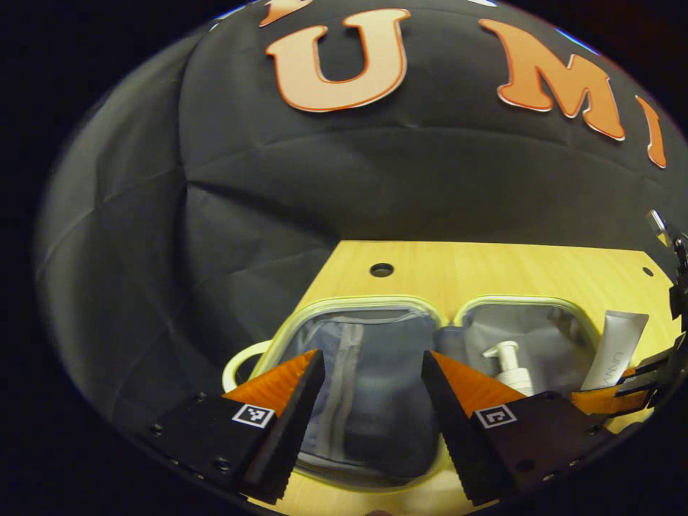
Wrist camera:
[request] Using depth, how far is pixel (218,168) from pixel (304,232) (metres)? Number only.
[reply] 0.334
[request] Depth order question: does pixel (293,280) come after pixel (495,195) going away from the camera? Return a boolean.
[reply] True
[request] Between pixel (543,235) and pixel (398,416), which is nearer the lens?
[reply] pixel (398,416)
